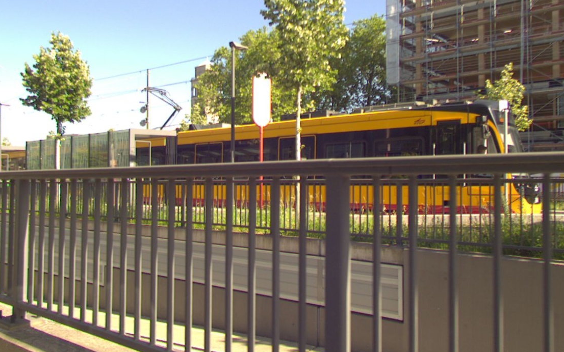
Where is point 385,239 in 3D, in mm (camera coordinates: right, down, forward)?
(1626, 986, 8255)

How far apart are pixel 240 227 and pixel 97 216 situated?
5.30m

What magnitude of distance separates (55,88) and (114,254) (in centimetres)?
694

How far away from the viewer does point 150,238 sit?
11.2 meters

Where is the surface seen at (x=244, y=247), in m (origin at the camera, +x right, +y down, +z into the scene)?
(-0.70, 1.28, 9.35)

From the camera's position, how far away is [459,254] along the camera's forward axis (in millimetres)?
7146

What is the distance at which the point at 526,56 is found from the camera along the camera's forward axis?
146 ft

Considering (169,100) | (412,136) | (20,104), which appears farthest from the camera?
(169,100)

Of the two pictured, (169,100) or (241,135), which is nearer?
(241,135)

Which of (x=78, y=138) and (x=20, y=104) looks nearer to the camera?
(x=20, y=104)

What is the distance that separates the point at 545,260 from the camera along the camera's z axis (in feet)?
21.6

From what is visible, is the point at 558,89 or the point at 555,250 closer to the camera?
the point at 555,250

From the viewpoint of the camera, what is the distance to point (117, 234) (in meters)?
11.9

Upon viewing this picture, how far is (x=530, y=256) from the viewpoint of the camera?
276 inches

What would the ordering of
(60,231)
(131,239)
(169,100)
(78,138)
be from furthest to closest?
(169,100) > (78,138) > (60,231) > (131,239)

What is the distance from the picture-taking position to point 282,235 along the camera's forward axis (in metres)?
9.33

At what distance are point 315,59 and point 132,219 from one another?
5669mm

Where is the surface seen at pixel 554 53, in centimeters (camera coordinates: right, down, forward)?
(2065, -912, 4043)

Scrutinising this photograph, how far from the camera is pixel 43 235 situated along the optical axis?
14043 millimetres

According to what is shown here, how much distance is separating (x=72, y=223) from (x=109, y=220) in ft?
3.49

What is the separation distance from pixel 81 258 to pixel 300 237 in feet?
21.7

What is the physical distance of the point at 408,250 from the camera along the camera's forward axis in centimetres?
754

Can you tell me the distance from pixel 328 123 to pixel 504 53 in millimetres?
33319
